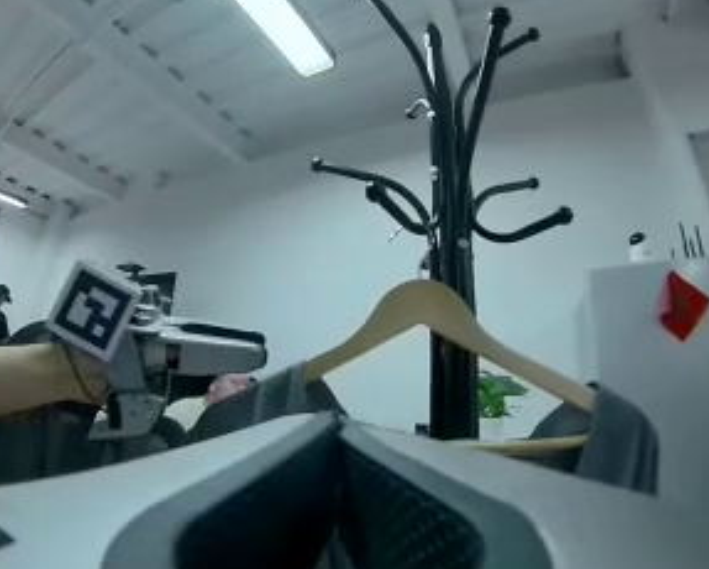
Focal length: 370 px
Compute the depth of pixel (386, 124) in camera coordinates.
The camera is 212.3 cm from pixel (386, 124).

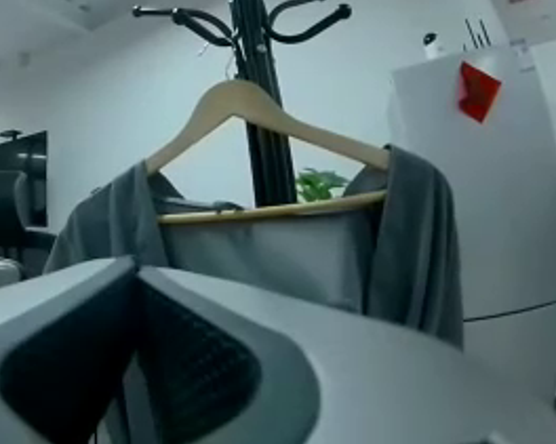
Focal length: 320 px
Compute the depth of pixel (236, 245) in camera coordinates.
The camera is 34.7 cm from pixel (236, 245).

